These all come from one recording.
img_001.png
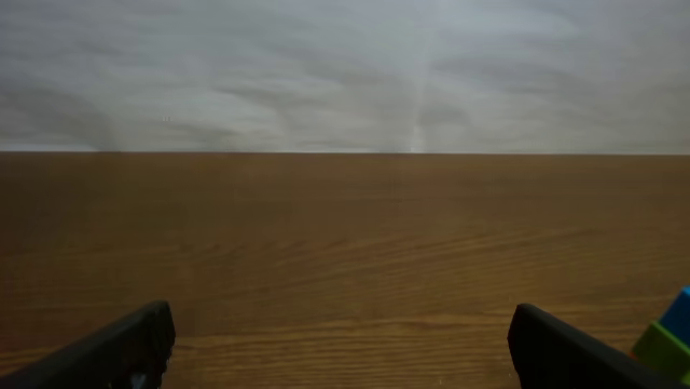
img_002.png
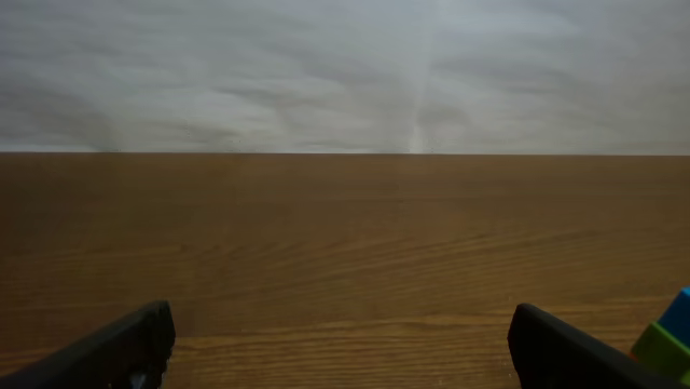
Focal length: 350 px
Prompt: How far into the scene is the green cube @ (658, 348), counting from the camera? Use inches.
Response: 8.8 inches

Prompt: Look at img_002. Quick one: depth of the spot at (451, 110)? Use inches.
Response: 25.4 inches

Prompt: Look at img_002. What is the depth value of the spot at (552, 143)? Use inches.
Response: 28.0 inches

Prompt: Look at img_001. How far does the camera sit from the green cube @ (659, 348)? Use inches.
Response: 8.8 inches

